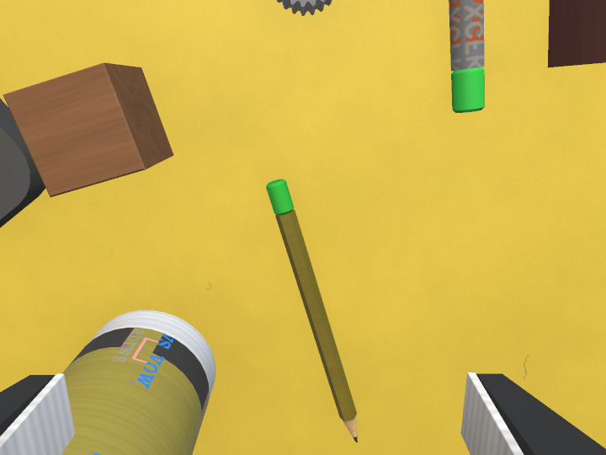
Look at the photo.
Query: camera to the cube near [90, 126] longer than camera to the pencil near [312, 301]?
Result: Nope.
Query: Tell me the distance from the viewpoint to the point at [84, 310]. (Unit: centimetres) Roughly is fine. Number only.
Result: 20
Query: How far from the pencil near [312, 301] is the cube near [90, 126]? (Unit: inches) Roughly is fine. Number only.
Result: 4
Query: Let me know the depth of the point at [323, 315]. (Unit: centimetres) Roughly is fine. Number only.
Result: 19
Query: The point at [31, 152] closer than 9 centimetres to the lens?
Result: Nope.
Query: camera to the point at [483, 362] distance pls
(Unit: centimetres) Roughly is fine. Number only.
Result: 20
